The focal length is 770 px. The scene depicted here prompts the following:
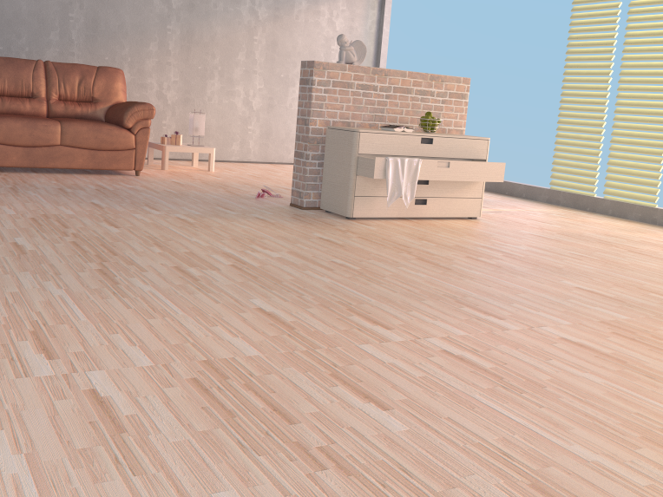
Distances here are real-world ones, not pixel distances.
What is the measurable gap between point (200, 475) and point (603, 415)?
1.10m

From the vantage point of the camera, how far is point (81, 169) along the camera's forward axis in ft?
22.9

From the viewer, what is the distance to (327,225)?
16.1 ft

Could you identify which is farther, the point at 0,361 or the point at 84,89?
the point at 84,89

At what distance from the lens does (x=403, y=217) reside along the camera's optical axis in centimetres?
542

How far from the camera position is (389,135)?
5.23 metres

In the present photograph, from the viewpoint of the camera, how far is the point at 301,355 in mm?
2337

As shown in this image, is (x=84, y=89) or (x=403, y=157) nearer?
(x=403, y=157)

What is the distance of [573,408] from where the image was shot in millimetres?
2090

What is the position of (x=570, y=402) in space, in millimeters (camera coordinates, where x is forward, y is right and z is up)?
(2140, 656, -421)

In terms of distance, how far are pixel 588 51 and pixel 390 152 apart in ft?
9.10

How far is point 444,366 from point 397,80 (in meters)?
3.74

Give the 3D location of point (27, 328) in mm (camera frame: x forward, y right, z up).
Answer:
(2368, -939, -246)

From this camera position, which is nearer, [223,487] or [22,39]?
[223,487]

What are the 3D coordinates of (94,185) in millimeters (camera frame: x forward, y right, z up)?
(5946, -1848, 494)

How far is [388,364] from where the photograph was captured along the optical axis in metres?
2.32

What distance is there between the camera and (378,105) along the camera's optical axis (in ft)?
18.6

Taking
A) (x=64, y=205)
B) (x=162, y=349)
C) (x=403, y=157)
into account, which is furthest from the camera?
(x=403, y=157)

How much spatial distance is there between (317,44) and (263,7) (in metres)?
0.83

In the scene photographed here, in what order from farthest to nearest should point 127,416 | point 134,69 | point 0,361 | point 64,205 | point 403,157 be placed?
1. point 134,69
2. point 403,157
3. point 64,205
4. point 0,361
5. point 127,416

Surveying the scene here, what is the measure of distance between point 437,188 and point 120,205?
7.26 ft

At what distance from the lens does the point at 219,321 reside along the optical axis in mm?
2615

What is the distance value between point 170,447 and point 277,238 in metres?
2.65
